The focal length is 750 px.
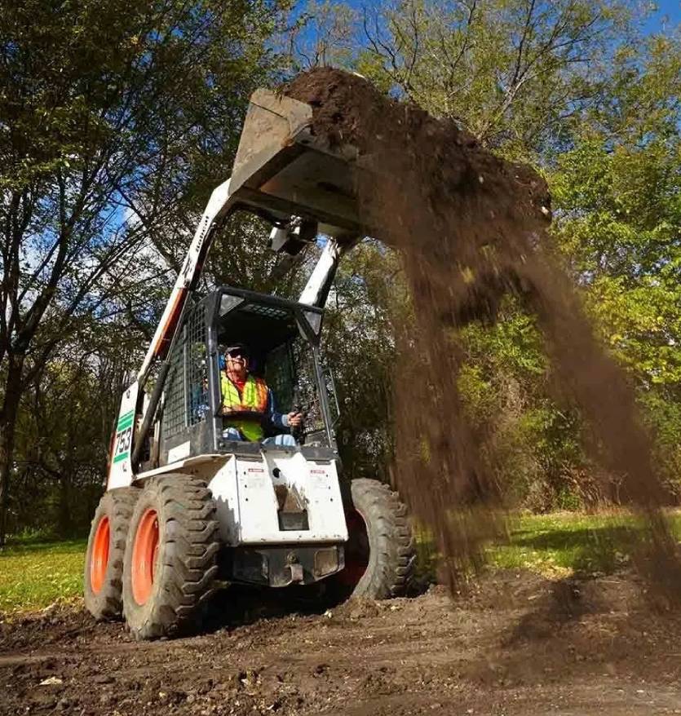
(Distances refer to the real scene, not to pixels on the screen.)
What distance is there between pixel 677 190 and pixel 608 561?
45.3 feet

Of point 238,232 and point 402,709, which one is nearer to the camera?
point 402,709

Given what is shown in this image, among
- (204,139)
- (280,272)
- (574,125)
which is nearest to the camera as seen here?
(280,272)

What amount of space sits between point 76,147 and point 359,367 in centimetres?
1277

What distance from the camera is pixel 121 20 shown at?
1338cm

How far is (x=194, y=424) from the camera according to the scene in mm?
6082

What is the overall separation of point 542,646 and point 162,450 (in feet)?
12.0

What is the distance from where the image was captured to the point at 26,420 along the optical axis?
2828cm

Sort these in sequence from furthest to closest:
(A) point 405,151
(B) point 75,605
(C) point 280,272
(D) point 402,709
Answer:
(C) point 280,272
(B) point 75,605
(A) point 405,151
(D) point 402,709

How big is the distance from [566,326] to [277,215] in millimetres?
2605

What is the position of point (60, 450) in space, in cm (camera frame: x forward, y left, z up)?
(2788, 1034, -342)

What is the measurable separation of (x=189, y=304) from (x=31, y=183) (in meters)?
7.45

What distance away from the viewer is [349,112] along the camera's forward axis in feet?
17.4

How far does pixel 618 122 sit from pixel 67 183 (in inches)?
682

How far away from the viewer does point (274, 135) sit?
5480mm

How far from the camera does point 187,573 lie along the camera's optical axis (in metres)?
5.17

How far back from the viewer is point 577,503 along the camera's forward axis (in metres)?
16.3

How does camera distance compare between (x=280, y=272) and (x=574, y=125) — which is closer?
(x=280, y=272)

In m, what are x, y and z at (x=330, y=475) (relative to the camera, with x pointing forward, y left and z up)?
(6.11, 0.08, -0.96)

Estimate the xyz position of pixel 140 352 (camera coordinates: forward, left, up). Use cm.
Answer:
(1895, 502, 13)

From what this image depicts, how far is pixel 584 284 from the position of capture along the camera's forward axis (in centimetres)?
1409

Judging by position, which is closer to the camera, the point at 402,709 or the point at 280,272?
the point at 402,709

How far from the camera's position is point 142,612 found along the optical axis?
18.2ft
